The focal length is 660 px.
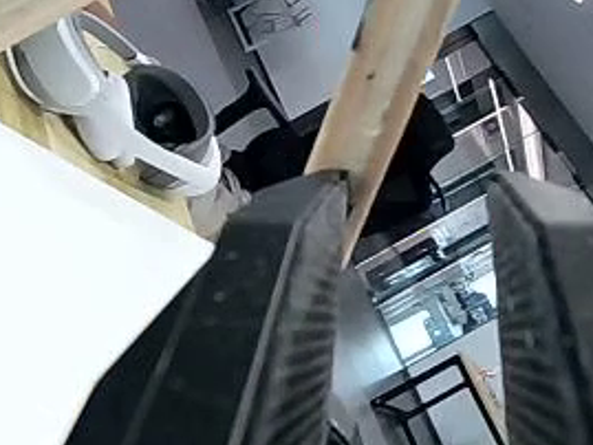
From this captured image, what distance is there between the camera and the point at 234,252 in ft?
0.243

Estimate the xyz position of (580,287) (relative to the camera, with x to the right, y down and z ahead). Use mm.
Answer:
(28, 7, 63)

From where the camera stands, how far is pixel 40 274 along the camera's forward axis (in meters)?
0.587

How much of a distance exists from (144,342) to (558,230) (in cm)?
4.4

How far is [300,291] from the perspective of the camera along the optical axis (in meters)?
0.071

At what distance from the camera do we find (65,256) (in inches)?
24.89

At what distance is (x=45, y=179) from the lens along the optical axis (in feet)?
2.181

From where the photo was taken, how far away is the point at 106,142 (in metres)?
0.782

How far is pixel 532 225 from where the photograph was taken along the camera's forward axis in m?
0.072

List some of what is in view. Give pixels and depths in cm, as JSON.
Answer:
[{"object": "pale stick", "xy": [408, 23], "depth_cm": 10.5}]

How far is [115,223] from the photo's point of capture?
754 mm

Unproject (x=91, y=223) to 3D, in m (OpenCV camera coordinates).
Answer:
(-0.195, -0.001, 0.707)
